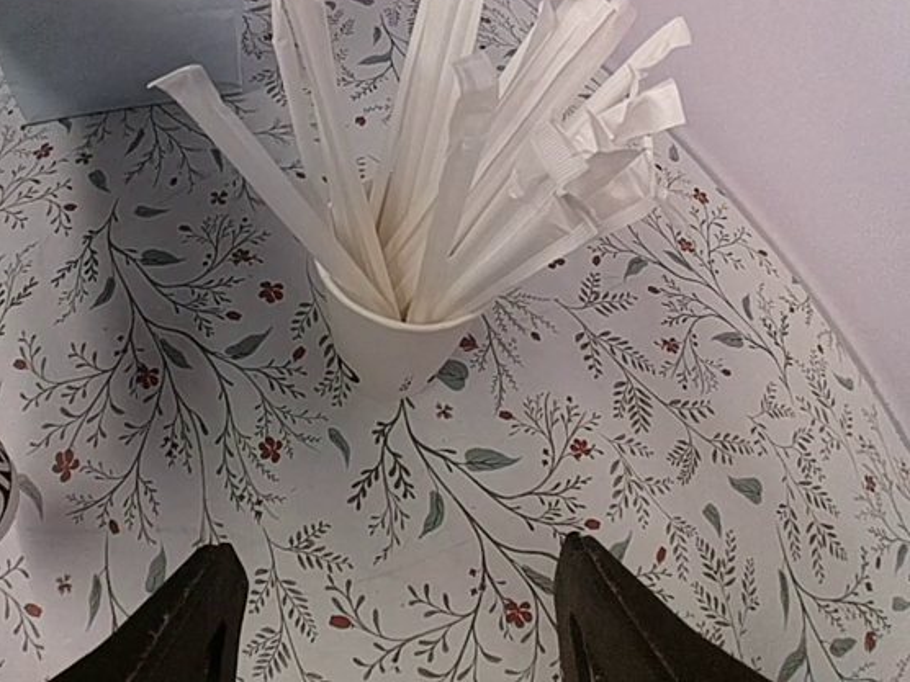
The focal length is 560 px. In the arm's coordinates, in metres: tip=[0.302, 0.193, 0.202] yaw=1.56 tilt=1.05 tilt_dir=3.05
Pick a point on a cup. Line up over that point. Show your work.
Cup: pixel (395, 358)
Where the gripper would land: (348, 605)
Error right in the picture ≈ 0.018 m
Error up in the picture ≈ 0.108 m
Picture right, in the arm's axes = (cos(yaw), sin(yaw)) = (cos(1.56), sin(1.56)) = (0.011, 1.000)
Picture up, in the arm's axes = (-sin(yaw), cos(yaw)) = (-1.000, 0.011)
Move = error right * picture right + error up * picture up = 0.018 * (0.011, 1.000) + 0.108 * (-1.000, 0.011) = (-0.108, 0.019) m
Goal = tip + move = (0.302, 0.193) + (-0.108, 0.019) = (0.194, 0.212) m
Distance to move = sqrt((-0.108)^2 + 0.019^2) = 0.110 m
Lined up before the move (within 0.02 m)? 0.110 >= 0.02, so no
